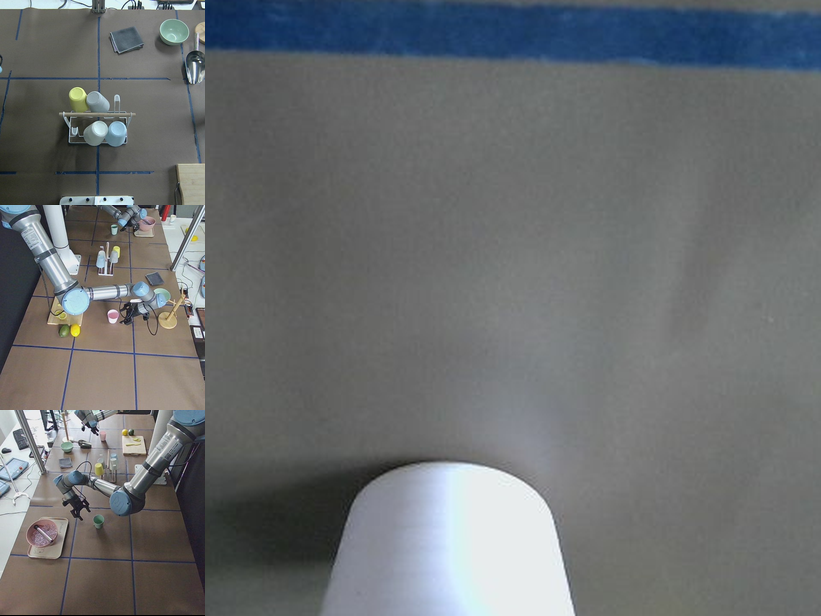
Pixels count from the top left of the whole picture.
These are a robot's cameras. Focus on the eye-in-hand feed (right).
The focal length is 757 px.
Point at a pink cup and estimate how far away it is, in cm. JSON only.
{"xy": [449, 559], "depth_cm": 17.8}
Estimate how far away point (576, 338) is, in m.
0.167
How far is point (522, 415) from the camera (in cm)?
18.8
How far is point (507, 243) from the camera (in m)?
0.149
